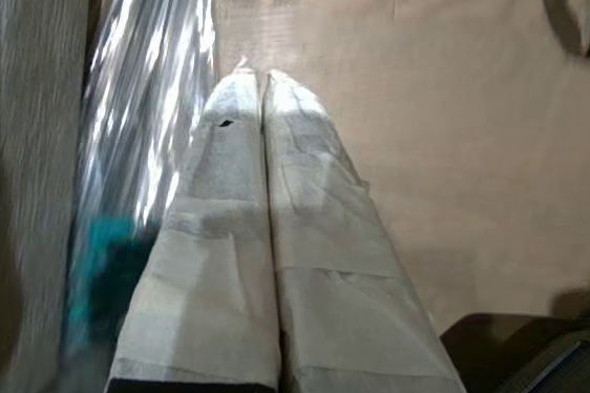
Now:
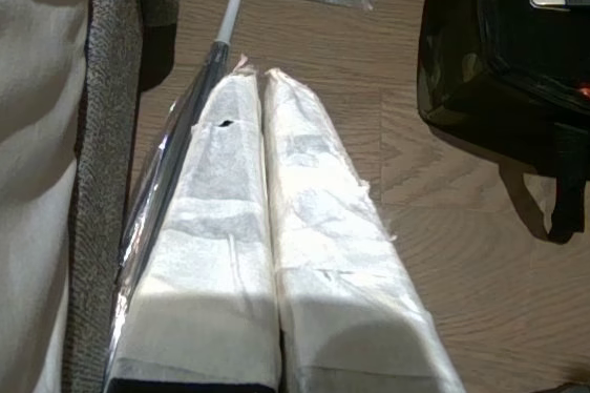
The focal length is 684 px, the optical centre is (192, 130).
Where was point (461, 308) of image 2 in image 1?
[476, 135]
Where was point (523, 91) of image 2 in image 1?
out of view
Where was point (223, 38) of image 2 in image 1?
out of view
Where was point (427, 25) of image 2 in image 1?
out of view
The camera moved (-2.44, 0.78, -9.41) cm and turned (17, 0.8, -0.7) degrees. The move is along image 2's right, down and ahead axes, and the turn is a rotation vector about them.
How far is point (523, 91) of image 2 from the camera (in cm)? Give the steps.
Match in image 1: out of view, so can't triangulate
Estimated depth ≈ 60.5 cm
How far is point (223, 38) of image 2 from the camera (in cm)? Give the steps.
Match in image 1: out of view, so can't triangulate
Estimated depth ≈ 76.3 cm
